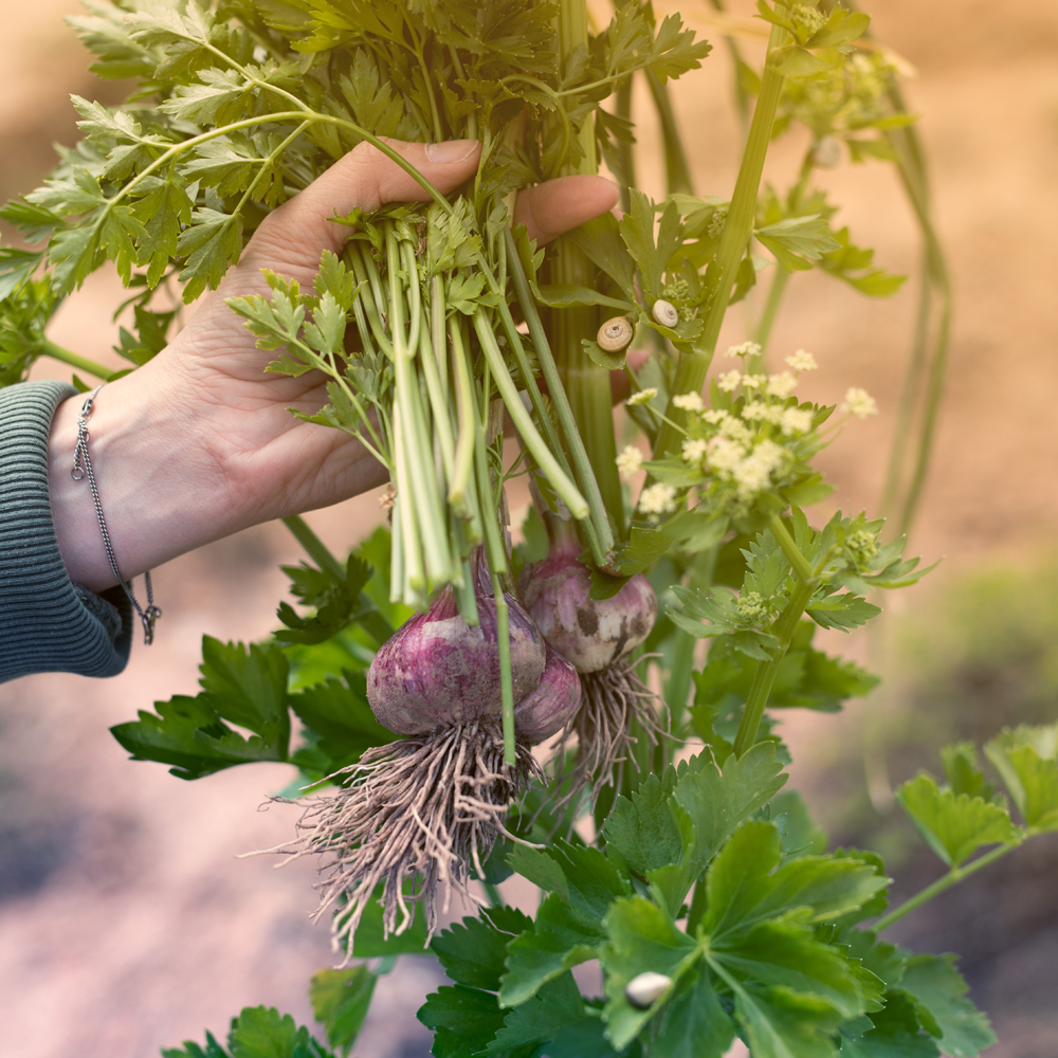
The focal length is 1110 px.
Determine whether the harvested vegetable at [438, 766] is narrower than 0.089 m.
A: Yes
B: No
A
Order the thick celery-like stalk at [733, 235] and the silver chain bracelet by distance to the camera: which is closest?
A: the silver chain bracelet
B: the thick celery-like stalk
B
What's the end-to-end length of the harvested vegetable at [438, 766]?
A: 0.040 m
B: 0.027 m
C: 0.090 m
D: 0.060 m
C
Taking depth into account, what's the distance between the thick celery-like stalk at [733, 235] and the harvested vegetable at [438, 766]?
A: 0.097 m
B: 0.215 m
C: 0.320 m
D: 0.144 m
D
